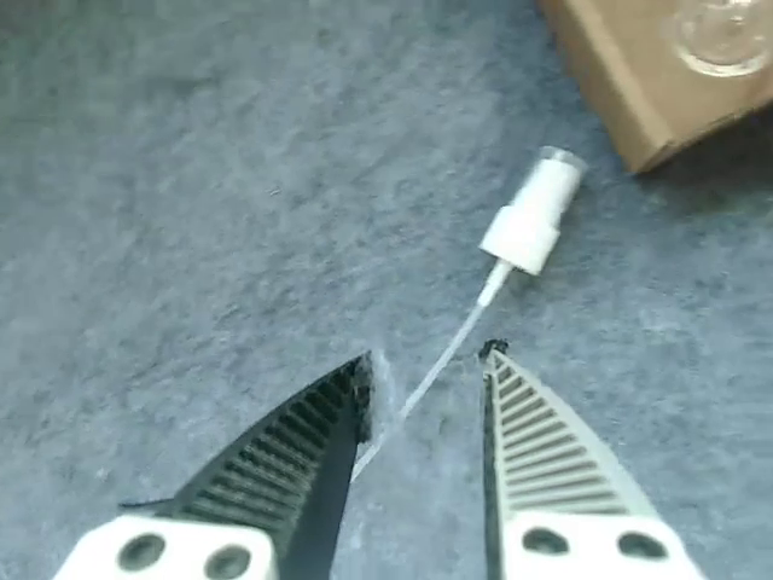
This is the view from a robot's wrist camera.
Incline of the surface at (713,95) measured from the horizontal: 3°
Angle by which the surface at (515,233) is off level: 12°
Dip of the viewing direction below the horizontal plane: 74°
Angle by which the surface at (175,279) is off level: 0°
